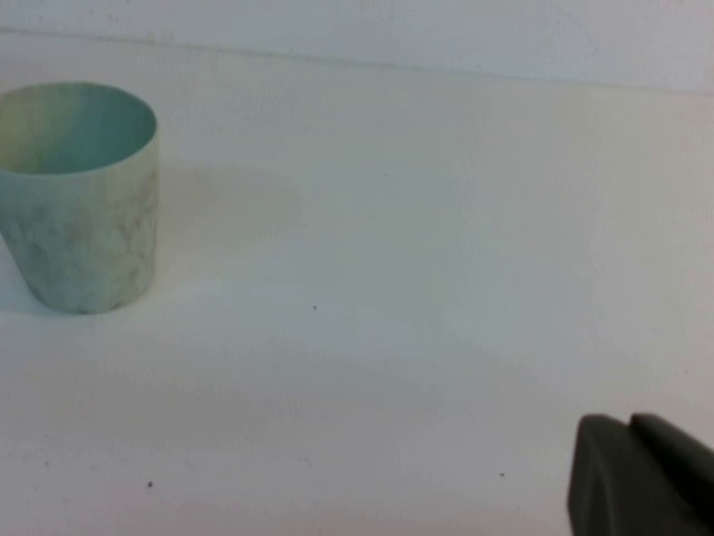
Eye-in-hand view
> is the surface at (x=656, y=375) further away than 20 cm from cam
[A] No
[B] Yes
[B] Yes
> Give the depth of the surface at (x=472, y=511) relative to the camera.
[A] 40.5 cm
[B] 26.8 cm
[B] 26.8 cm
> From where this photo was taken, how far away is the surface at (x=345, y=326)?
[A] 33.5 cm
[B] 69.7 cm
[C] 16.1 cm
[D] 144.8 cm
[A] 33.5 cm
> What's the range from the camera to the surface at (x=336, y=56)?
[A] 172.1 cm
[B] 98.3 cm
[C] 56.1 cm
[D] 301.3 cm
[C] 56.1 cm
> Given the surface at (x=283, y=232) and the surface at (x=138, y=236), return the one closer to the camera.
[A] the surface at (x=138, y=236)
[B] the surface at (x=283, y=232)
[A] the surface at (x=138, y=236)
> how far is the surface at (x=283, y=232) from the surface at (x=196, y=314) in real life
[A] 8.0 cm
[B] 1.4 cm
[C] 2.6 cm
[D] 4.5 cm
[A] 8.0 cm
> What's the camera depth reading for the surface at (x=196, y=314)?
[A] 60.3 cm
[B] 32.9 cm
[B] 32.9 cm
> Let me check the distance from the surface at (x=138, y=236) to the surface at (x=656, y=375).
[A] 25.5 cm
[B] 8.2 cm
[C] 44.8 cm
[D] 14.5 cm
[A] 25.5 cm
